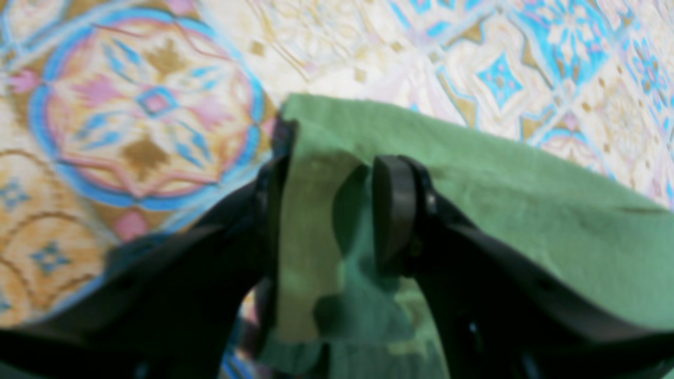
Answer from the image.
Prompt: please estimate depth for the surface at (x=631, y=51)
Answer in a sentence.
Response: The surface at (x=631, y=51) is at a depth of 9.2 inches.

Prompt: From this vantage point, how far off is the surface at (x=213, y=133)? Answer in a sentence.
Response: The surface at (x=213, y=133) lies at roughly 5.0 inches from the camera.

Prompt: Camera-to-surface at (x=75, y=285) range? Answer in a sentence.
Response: The depth of the surface at (x=75, y=285) is 4.1 inches.

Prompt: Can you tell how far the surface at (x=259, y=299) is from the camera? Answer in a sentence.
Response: The surface at (x=259, y=299) sits 4.5 inches from the camera.

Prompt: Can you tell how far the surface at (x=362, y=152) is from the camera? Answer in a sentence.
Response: Relative to the camera, the surface at (x=362, y=152) sits at a depth of 5.2 inches.

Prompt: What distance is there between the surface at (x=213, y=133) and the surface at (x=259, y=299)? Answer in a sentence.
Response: The surface at (x=259, y=299) lies at a distance from the surface at (x=213, y=133) of about 2.9 inches.

